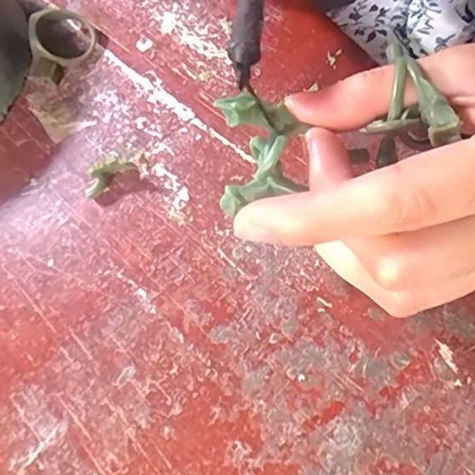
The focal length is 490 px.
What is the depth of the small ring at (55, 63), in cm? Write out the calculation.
Edge pixels: (56, 7), (56, 85)
Actual size ≈ 3.3 cm
Size in the image = 85 − 7 = 78 px
Distance = focal length × actual size / size in the image = 490 × 3.3 / 78 = 20.7 cm
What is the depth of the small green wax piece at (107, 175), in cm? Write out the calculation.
Edge pixels: (85, 195), (129, 158)
Actual size ≈ 2.2 cm
Size in the image = √((129 − 85)² + (195 − 158)²) = 57 px
Distance = focal length × actual size / size in the image = 490 × 2.2 / 57 = 18.9 cm
